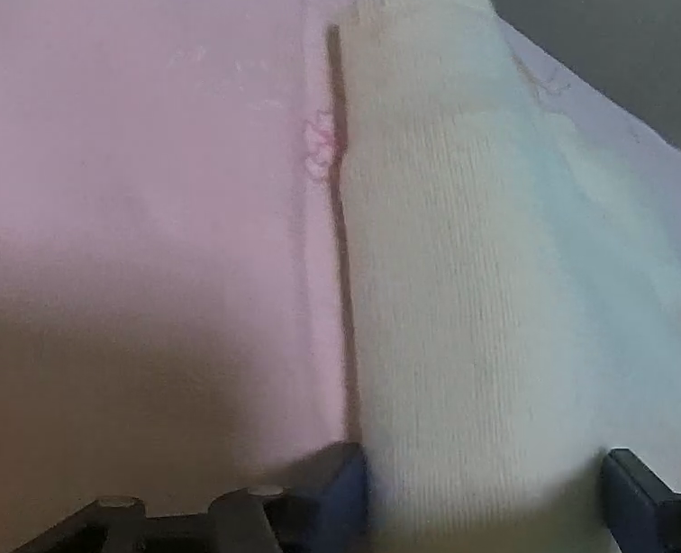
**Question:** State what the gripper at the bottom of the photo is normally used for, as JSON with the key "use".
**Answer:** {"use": "grasping and holding objects"}

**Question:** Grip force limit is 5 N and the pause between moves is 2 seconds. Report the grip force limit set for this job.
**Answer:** The grip force limit is 5 N.

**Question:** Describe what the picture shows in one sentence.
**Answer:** A pale ribbed cloth lies on a pink fabric surface, with the dark fingers of a gripper visible along the bottom edge.

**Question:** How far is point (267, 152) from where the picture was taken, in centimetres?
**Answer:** 17

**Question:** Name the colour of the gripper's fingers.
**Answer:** Black or dark blue-grey

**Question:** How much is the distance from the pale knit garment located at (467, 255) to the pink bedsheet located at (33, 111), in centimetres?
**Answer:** 10

